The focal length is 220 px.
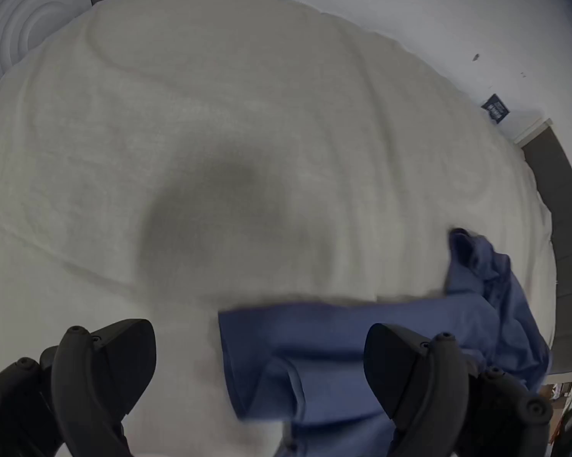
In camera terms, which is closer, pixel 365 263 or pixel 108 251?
pixel 108 251

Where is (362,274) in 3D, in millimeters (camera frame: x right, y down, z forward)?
(67, 40, 179)

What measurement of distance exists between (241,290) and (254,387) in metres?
0.07

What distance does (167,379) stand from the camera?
115 millimetres

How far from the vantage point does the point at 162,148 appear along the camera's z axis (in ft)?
0.53

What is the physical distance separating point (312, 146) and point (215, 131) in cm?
9.5

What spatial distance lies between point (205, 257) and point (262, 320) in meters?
0.06

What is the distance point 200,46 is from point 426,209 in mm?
372

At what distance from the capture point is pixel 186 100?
0.18 metres

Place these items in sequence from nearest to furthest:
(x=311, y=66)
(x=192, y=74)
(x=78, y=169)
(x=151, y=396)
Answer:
(x=151, y=396)
(x=78, y=169)
(x=192, y=74)
(x=311, y=66)

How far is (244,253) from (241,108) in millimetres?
148

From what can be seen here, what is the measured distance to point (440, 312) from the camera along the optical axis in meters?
0.19

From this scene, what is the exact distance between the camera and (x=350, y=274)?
17.6 cm

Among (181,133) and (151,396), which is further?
(181,133)

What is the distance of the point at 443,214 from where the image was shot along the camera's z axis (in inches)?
9.38

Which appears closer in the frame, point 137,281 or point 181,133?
point 137,281

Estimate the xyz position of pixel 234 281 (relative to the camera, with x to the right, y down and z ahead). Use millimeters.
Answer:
(-36, 39, 150)

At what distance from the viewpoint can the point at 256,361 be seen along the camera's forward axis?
13.6cm

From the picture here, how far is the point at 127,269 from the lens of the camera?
0.13m

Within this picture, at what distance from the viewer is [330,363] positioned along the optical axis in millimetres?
147

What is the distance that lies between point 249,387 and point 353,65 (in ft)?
1.52

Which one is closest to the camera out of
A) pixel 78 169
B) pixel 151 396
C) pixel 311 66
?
pixel 151 396

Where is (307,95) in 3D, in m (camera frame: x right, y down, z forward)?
(0.029, -0.160, 0.232)
